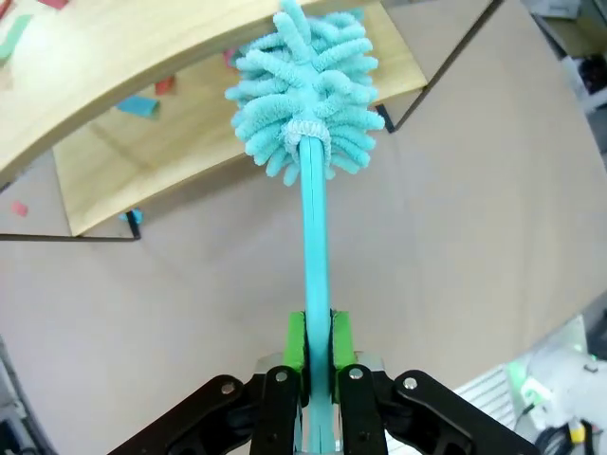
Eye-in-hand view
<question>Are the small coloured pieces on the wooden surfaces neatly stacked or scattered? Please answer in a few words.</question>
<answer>Scattered about</answer>
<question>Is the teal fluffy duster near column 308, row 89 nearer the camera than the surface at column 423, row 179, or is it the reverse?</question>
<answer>teal fluffy duster near column 308, row 89</answer>
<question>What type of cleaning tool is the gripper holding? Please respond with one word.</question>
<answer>Duster</answer>
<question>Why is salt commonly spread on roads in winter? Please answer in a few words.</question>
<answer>To melt or prevent ice</answer>
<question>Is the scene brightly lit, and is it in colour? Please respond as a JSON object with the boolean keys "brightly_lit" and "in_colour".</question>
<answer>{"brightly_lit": true, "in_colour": true}</answer>
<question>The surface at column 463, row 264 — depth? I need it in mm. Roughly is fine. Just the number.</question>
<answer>467</answer>
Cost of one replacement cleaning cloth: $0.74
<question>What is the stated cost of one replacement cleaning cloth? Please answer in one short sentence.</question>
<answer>One replacement cleaning cloth costs $0.74.</answer>
